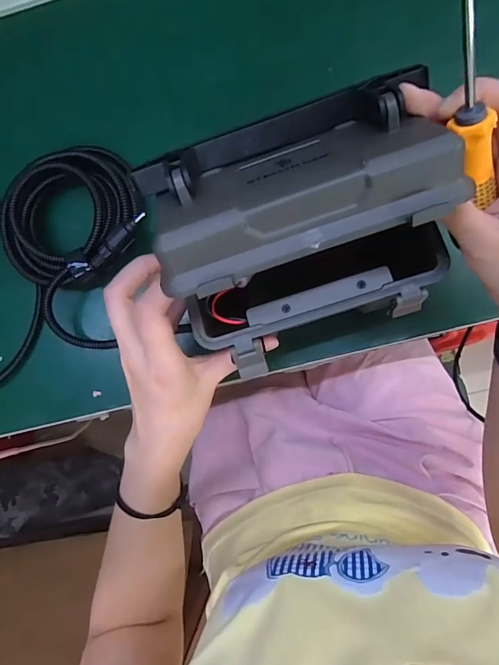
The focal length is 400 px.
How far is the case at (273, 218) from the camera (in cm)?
24.2
